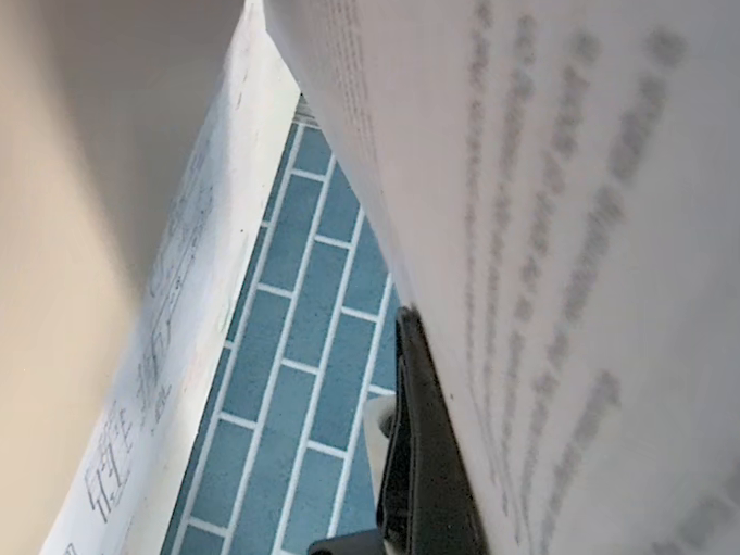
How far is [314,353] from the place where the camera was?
709 millimetres

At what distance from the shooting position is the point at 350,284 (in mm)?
742

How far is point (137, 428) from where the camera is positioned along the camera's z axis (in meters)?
0.328

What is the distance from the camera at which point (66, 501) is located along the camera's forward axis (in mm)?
232

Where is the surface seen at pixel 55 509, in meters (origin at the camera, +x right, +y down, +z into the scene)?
(-0.101, 0.071, 0.218)

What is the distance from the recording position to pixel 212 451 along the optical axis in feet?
2.154

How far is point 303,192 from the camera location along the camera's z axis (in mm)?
766

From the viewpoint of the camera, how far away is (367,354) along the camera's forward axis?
0.721 m

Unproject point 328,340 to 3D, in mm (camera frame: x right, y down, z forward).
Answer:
(-47, 58, 717)

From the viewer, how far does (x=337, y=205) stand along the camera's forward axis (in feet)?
2.526

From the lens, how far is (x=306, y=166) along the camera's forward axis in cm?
77.6
